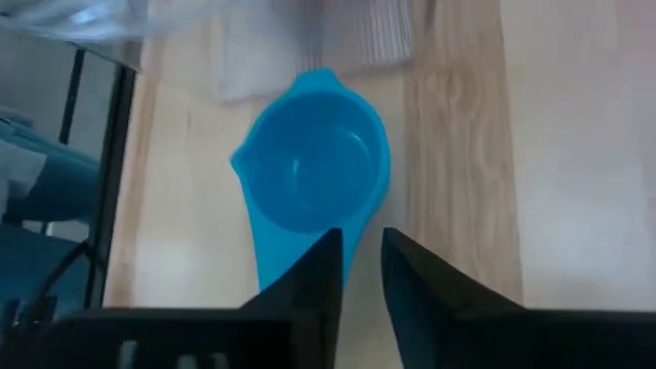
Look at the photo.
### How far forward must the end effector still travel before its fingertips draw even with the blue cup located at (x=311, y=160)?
Approx. 0.058 meters.

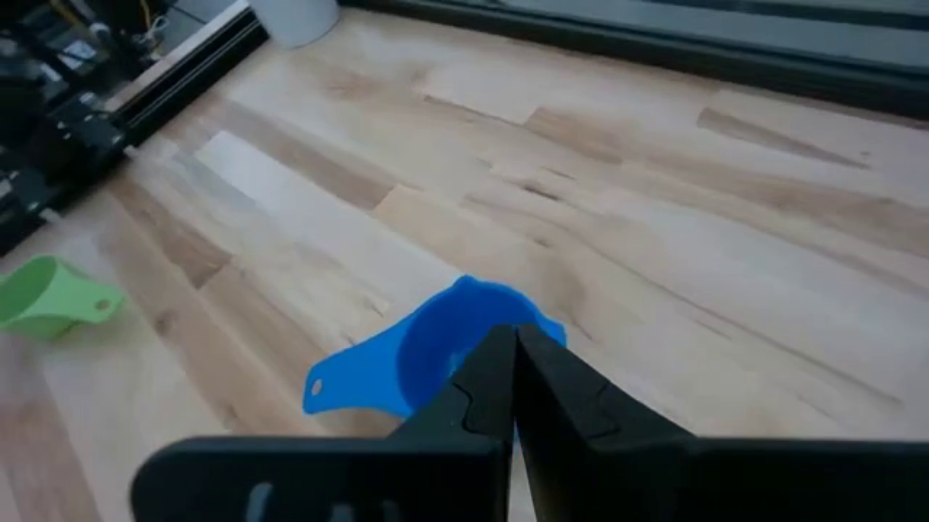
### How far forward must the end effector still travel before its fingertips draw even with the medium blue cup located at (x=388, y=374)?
Approx. 0.105 meters.

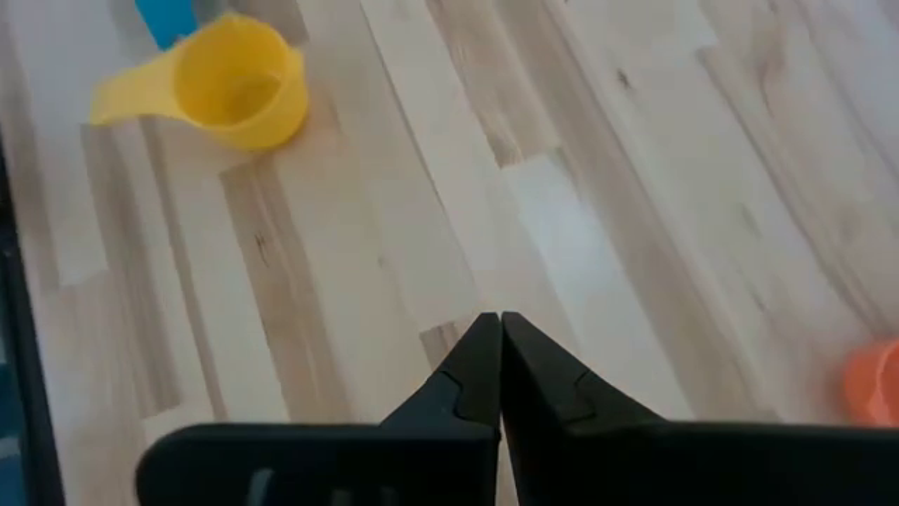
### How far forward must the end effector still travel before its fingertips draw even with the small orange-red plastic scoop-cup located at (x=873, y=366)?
Approx. 0.115 meters.

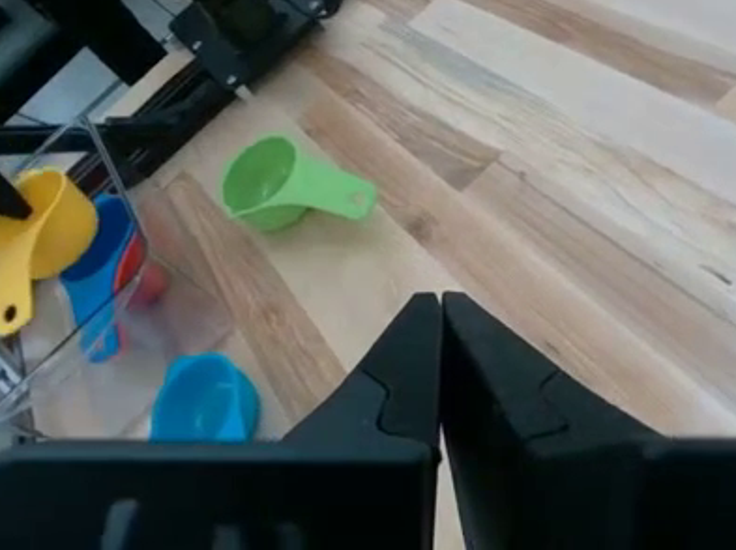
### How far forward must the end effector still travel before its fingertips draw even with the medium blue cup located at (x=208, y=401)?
Approx. 0.231 meters.

